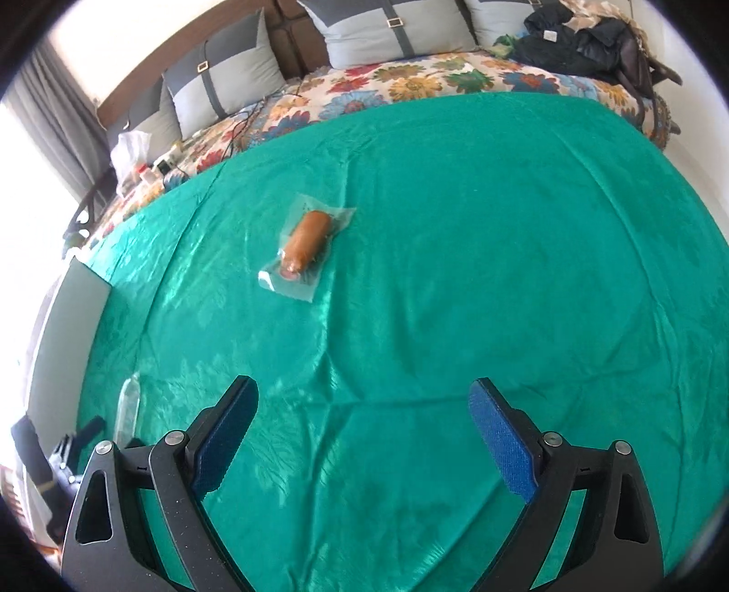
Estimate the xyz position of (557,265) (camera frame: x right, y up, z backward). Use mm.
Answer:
(132, 24, -154)

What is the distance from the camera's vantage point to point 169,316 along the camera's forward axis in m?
0.245

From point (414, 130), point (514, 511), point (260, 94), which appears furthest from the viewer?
point (260, 94)

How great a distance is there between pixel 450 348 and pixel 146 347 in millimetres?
294

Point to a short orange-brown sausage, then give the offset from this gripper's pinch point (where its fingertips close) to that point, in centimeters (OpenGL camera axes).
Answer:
[305, 238], offset (-4.3, 8.5, -8.2)

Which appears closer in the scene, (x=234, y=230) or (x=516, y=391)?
(x=516, y=391)

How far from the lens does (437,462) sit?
0.124m

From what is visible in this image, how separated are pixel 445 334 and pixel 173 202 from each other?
19.21 inches

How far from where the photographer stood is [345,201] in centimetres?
24.1

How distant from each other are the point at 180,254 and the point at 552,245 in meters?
0.385

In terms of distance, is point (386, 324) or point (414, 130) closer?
point (386, 324)

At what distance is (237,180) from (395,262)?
0.285 meters

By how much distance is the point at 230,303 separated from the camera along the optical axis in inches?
8.76

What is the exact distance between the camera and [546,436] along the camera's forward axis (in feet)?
0.212

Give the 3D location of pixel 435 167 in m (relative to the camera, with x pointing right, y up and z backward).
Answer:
(0.069, 0.124, -0.233)

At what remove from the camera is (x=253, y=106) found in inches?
32.45

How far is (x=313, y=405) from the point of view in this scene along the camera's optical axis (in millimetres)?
159

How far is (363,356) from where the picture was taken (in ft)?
0.546
